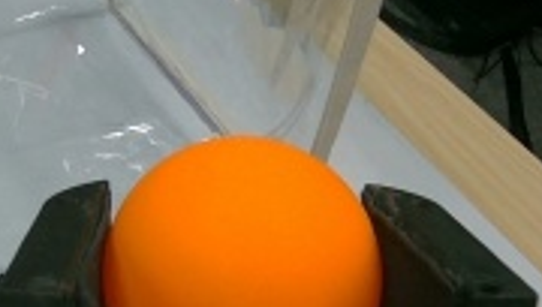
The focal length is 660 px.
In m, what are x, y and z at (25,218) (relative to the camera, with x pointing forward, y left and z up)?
(0.312, 0.122, -0.032)

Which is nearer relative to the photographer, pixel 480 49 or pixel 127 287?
pixel 127 287

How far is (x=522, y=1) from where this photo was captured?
66.28 inches

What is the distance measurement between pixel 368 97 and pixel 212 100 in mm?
127

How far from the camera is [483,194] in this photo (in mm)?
431

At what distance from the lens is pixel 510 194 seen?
0.44 meters

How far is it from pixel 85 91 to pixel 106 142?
0.04 metres

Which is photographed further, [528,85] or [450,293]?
[528,85]

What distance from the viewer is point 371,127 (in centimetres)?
42.1

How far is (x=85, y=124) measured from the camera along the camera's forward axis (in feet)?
1.20

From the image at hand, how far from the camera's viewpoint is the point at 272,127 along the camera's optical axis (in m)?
0.40

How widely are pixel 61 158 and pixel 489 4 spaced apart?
1437 millimetres

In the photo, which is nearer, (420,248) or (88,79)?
(420,248)

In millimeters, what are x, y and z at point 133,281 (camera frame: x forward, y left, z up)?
(83, 18, -17)

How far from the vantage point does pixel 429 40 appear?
1.66 metres

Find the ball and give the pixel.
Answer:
(242, 275)

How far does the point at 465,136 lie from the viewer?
467mm

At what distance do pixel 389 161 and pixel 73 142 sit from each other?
0.19m
